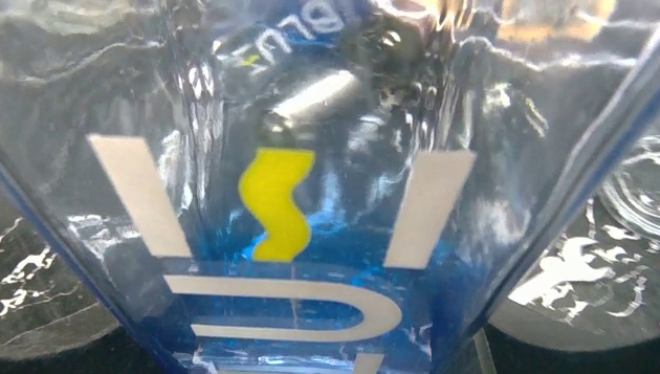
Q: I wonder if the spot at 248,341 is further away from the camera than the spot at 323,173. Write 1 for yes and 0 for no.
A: 1
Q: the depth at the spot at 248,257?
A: It's 63 millimetres away.
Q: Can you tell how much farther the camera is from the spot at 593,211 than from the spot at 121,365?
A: Something like 288 millimetres.
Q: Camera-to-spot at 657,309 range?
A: Maybe 318 millimetres.
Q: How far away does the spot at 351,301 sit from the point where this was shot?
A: Roughly 68 millimetres from the viewpoint.
